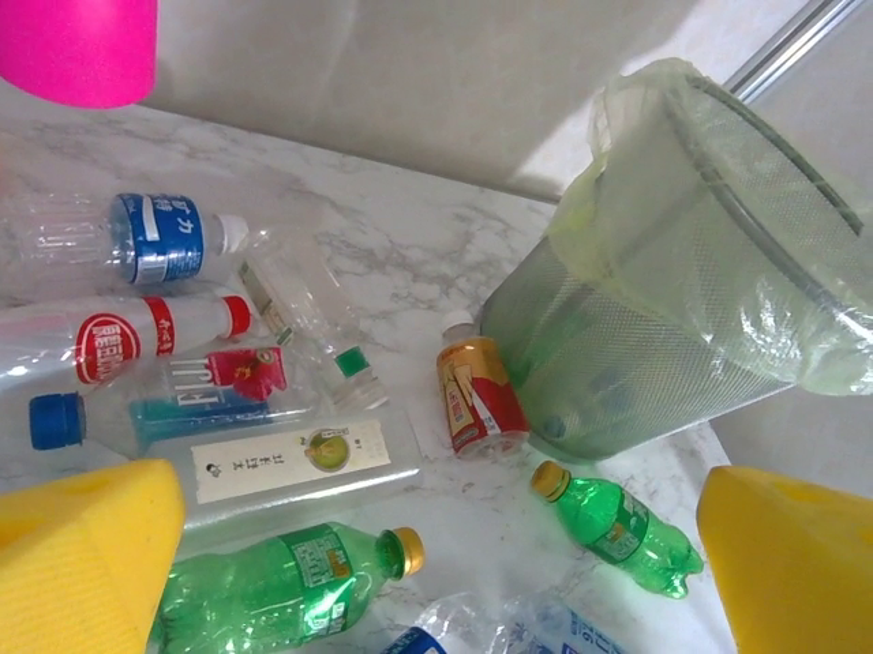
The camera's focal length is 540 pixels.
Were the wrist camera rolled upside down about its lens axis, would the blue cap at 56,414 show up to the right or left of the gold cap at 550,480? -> Right
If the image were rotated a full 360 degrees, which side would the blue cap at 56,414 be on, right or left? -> Left
